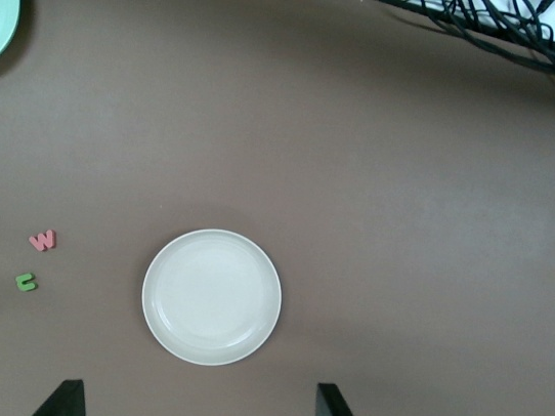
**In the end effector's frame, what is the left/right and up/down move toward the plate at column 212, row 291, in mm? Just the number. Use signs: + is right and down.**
[-11, 53]

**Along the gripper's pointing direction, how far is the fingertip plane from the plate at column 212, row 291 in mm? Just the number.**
417

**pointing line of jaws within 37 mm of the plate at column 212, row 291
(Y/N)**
N.

